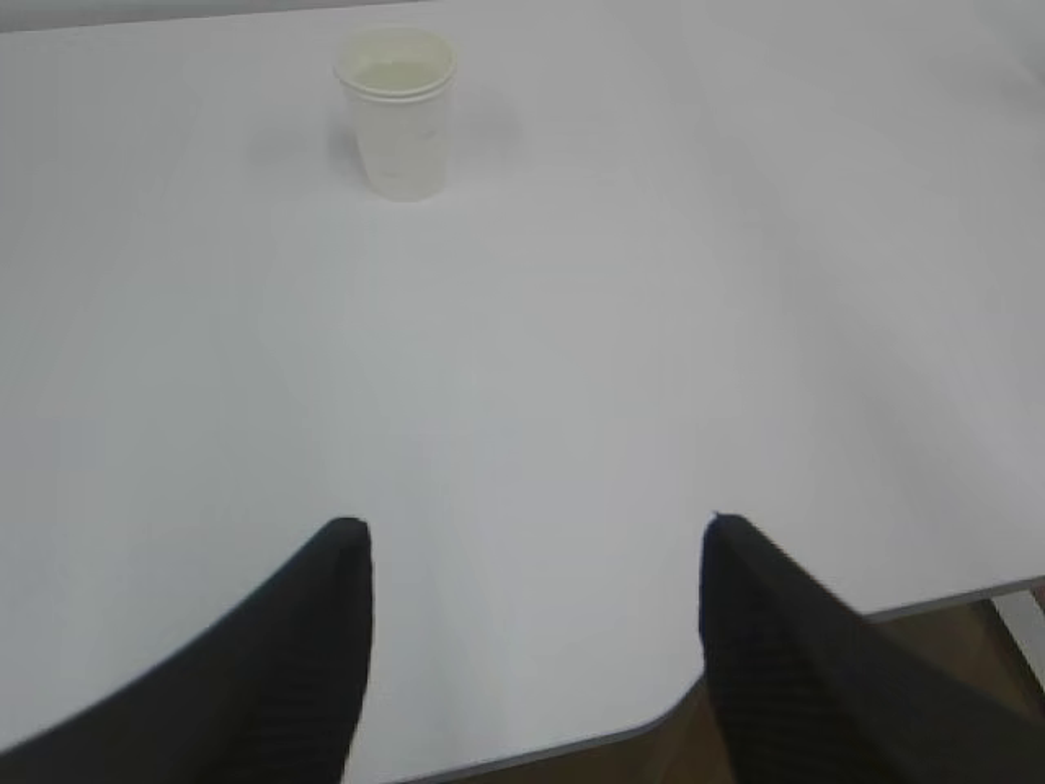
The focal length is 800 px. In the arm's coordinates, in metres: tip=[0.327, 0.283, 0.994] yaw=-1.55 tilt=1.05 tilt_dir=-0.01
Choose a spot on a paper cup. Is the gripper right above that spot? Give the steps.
Paper cup: at (397, 115)
Going straight down, the gripper lands: below the picture
Error right in the picture ≈ -0.070 m
Error up in the picture ≈ 0.361 m
Picture right, in the arm's axes = (cos(yaw), sin(yaw)) = (cos(-1.55), sin(-1.55)) = (0.021, -1.000)
Picture up, in the arm's axes = (-sin(yaw), cos(yaw)) = (1.000, 0.021)
Move = error right · picture right + error up · picture up = -0.070 · (0.021, -1.000) + 0.361 · (1.000, 0.021) = (0.360, 0.078) m
Target = tip + move = (0.327, 0.283) + (0.360, 0.078) = (0.687, 0.361) m
Length of the move = √(0.360² + 0.078²) = 0.368 m
Lined up (within 0.02 m)? 0.368 ≥ 0.02, so no
